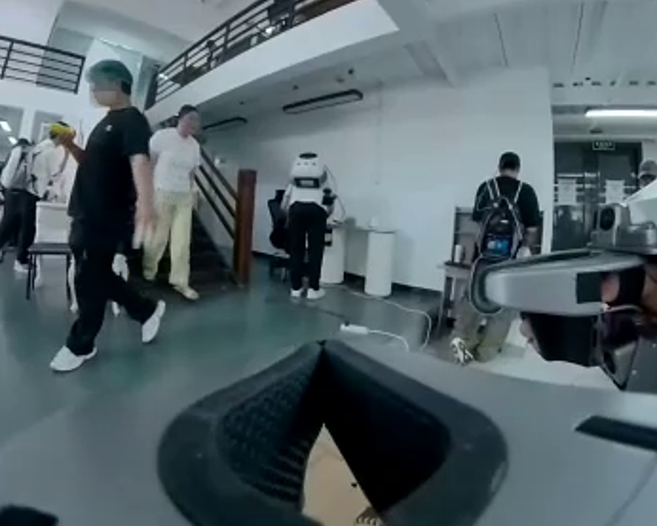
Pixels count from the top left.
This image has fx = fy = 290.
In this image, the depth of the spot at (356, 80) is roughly 3.18 metres.
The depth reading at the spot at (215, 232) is 4.83 metres.
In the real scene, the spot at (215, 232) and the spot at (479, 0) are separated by 4.84 metres, point to point.
